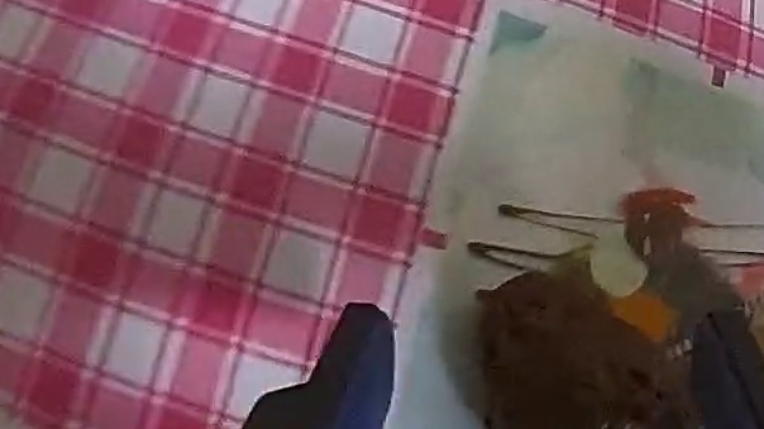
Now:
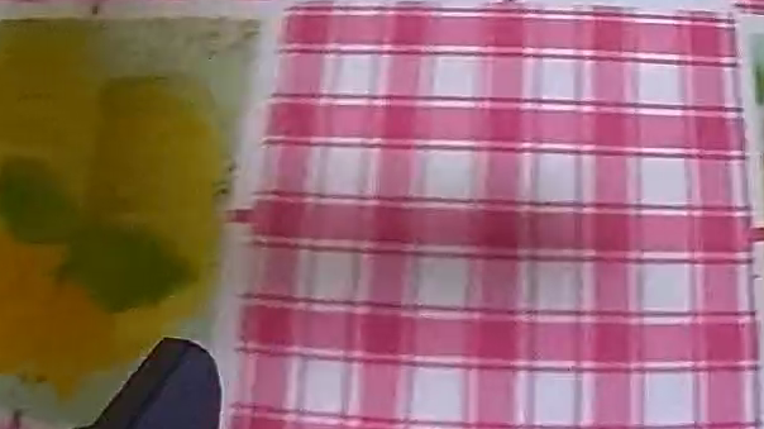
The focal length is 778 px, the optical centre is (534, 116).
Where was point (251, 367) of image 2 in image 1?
out of view
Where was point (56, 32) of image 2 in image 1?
out of view
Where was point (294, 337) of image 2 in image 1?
out of view
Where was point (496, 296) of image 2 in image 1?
out of view
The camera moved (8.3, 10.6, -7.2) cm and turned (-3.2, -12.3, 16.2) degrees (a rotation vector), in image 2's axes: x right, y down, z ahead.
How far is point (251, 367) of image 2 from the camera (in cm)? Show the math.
Match in image 1: out of view, so can't triangulate
Estimated depth ≈ 16.5 cm
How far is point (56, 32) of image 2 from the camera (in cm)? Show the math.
Match in image 1: out of view, so can't triangulate
Estimated depth ≈ 19.9 cm
